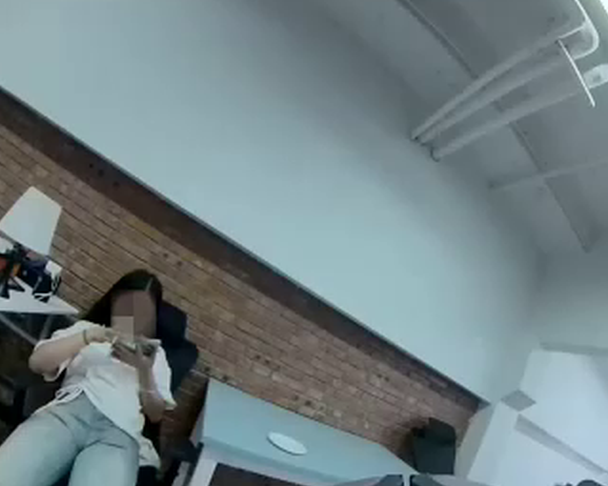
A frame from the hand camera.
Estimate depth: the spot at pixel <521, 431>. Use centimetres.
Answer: Somewhere near 200.7 centimetres.
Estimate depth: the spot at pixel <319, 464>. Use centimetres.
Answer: Somewhere near 84.2 centimetres.
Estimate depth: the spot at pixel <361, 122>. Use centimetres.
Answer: Somewhere near 192.6 centimetres.
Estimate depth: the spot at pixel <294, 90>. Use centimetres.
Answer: Somewhere near 182.8 centimetres.
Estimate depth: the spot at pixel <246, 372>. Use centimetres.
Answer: Somewhere near 153.8 centimetres.
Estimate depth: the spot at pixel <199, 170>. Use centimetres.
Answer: Somewhere near 158.0 centimetres.
